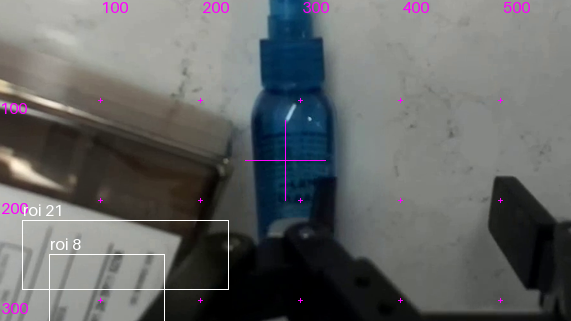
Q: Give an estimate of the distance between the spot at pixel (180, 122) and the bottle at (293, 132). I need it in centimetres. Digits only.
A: 3.9
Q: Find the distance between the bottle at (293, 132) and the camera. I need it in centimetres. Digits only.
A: 16.5
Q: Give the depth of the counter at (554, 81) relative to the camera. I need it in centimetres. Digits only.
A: 19.4
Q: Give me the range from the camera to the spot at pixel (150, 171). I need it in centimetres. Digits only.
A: 12.0
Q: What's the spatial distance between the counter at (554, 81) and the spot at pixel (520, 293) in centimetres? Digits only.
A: 10.5
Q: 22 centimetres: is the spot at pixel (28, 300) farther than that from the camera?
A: no
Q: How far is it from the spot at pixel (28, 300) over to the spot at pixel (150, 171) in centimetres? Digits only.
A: 4.5
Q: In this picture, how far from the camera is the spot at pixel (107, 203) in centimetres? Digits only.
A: 12.0
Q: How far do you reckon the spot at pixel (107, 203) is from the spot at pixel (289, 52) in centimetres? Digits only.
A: 7.7
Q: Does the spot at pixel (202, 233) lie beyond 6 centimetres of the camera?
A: yes
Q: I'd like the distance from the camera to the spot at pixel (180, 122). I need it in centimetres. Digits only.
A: 14.8
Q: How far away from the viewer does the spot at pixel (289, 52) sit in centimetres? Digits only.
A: 16.1
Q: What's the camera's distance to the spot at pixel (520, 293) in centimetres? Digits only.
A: 22.4
